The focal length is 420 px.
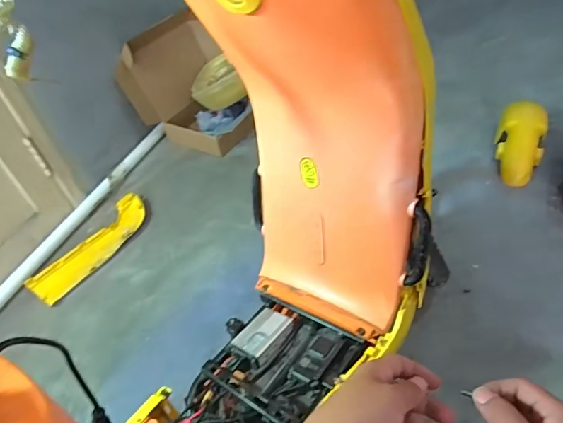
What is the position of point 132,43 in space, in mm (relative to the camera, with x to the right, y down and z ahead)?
(-470, -535, 1373)

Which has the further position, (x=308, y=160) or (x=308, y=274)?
(x=308, y=274)

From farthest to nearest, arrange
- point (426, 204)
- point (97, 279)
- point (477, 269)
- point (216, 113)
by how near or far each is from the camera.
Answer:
1. point (216, 113)
2. point (97, 279)
3. point (477, 269)
4. point (426, 204)

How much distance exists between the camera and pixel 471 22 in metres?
2.07

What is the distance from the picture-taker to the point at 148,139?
1.54 meters

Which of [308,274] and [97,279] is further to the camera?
[97,279]

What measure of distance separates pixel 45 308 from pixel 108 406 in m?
0.36

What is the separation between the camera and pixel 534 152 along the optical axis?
1202 mm

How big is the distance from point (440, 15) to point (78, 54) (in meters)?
1.76

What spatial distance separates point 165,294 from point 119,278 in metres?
0.14

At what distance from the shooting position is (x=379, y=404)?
318 mm

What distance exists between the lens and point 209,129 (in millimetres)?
1485

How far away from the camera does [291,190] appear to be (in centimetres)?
70.0

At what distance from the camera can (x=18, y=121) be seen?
1124 mm

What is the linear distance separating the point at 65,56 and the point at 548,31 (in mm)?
2031

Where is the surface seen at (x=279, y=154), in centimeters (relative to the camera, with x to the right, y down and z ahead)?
(-0.2, -9.3, 68.8)

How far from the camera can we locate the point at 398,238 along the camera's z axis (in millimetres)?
623

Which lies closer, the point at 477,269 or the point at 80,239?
the point at 477,269

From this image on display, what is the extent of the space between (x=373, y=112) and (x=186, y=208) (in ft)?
2.93

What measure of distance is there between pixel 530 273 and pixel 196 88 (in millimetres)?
1200

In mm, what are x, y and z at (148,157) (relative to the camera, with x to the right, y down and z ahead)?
(-466, -190, 1515)

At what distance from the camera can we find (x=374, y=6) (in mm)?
415

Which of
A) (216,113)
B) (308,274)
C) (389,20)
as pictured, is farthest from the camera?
(216,113)
